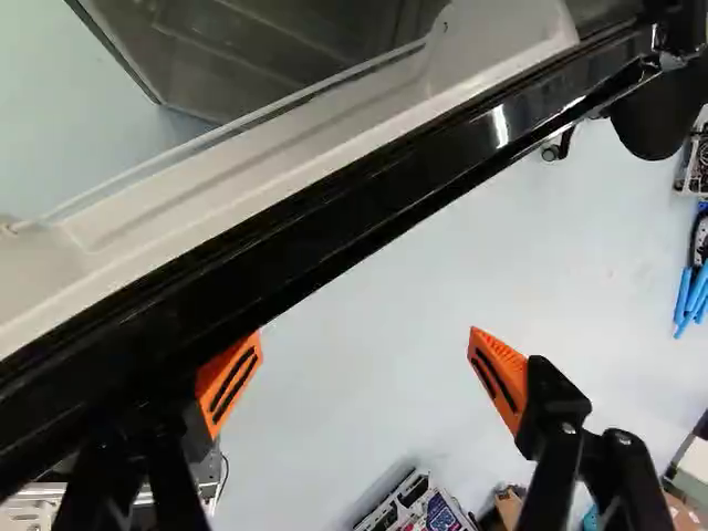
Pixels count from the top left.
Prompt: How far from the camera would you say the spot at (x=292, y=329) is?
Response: ~3.1 feet

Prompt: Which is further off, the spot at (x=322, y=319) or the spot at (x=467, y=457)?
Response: The spot at (x=467, y=457)

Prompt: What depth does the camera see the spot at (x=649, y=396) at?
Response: ~8.9 feet

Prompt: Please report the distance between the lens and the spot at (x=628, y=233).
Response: ~5.8 feet

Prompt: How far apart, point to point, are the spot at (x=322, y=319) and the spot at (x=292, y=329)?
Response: ~0.4 feet

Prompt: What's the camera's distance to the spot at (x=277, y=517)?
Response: ~3.7 feet

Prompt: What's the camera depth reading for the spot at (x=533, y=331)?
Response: ~5.2 feet

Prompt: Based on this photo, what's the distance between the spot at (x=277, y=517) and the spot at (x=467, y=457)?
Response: ~3.7 feet

